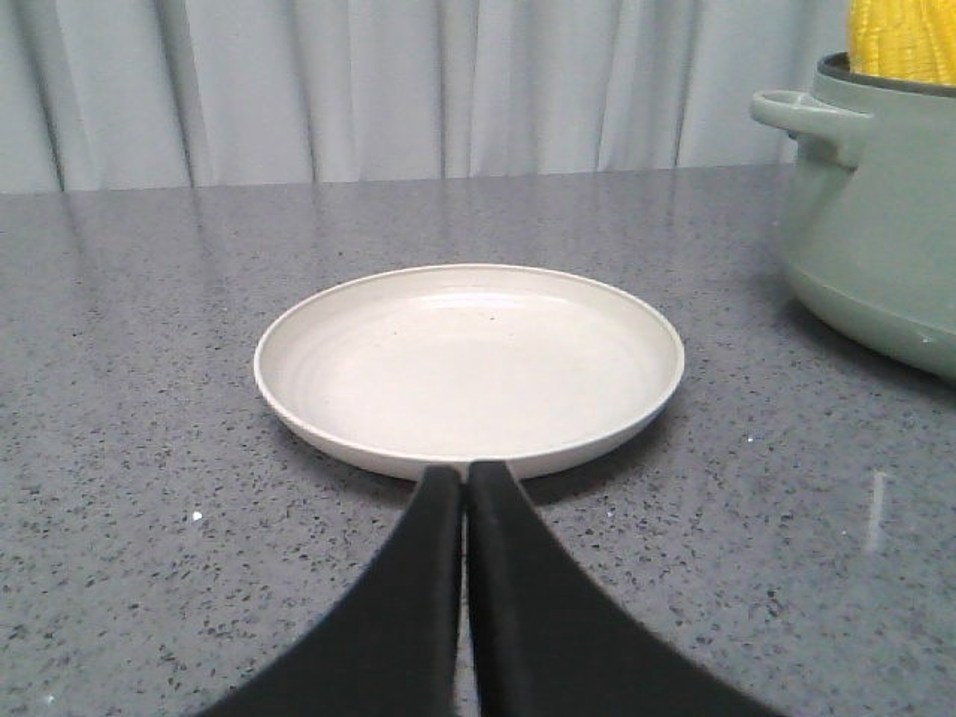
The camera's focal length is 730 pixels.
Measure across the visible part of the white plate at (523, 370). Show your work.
Actual span ~ 18.4 cm
Endpoints: (256, 374), (681, 368)
Apparent span = sqrt((681 - 256)**2 + (374 - 368)**2) = 425 px
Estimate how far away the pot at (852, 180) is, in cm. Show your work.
Actual span ~ 12.3 cm
Endpoints: (852, 73), (852, 336)
Apparent span = 336 - 73 = 263 px
Depth = focal length * actual span / apparent span = 730 * 12.3 / 263 = 34.1 cm
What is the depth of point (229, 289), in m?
0.487
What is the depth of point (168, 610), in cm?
23.8
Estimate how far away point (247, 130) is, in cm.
71.6
